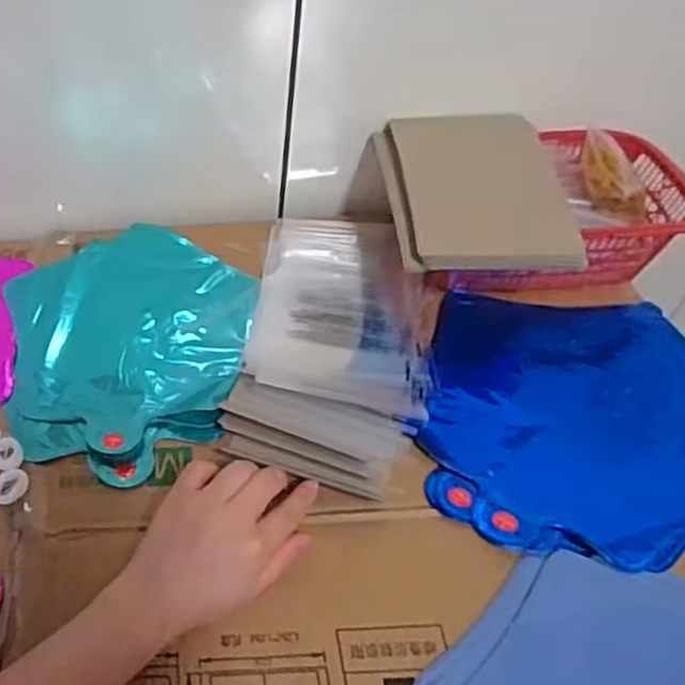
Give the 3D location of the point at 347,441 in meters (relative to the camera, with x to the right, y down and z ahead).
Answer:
(-0.002, 0.072, 0.529)

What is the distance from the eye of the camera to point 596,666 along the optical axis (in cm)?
47.1

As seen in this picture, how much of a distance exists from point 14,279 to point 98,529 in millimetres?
271

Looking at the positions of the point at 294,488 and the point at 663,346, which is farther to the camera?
the point at 663,346

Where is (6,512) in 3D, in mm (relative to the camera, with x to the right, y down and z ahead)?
(-235, 120, 457)

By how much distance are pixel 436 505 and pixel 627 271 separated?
0.943 ft

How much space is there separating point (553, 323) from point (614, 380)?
0.068 m

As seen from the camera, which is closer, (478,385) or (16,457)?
(16,457)

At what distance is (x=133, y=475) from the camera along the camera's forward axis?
1.619 feet

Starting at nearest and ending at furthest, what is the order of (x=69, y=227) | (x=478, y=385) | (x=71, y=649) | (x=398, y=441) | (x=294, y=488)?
(x=71, y=649), (x=294, y=488), (x=398, y=441), (x=478, y=385), (x=69, y=227)

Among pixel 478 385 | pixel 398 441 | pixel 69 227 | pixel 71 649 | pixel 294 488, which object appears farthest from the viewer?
pixel 69 227

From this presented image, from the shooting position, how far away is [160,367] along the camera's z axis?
0.563 m

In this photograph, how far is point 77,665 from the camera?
0.359 meters

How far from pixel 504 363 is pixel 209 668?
1.114 feet

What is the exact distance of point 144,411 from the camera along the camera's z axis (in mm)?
527

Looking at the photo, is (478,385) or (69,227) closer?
(478,385)

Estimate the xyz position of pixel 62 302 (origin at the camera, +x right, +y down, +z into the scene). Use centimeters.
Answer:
(-24.9, -3.6, 60.0)

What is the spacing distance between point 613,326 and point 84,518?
1.521ft

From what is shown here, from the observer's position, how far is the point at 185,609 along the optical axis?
401 millimetres

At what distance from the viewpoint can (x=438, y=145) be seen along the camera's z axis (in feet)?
2.306

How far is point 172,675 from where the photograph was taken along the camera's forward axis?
0.413m

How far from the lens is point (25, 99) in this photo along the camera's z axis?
0.604 m

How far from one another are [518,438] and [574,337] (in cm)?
13.7
